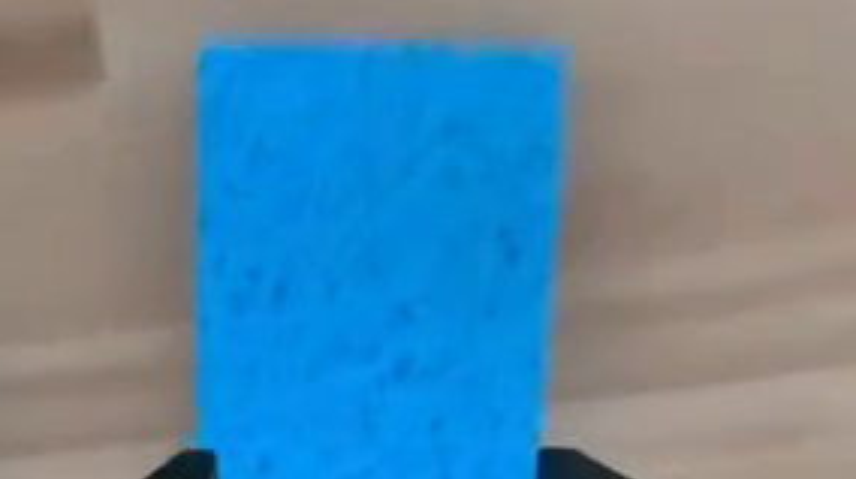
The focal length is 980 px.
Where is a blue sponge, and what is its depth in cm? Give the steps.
Position in the image: (378, 143)
Opposite edges: (196, 326), (549, 331)
Apparent span = sqrt((549 - 196)^2 + (331 - 326)^2) = 353 px
True span: about 6.2 cm
Distance = focal length * true span / apparent span = 980 * 6.2 / 353 = 17.2 cm
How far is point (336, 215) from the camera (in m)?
0.17
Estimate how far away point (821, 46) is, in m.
0.17
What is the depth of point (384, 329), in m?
0.17
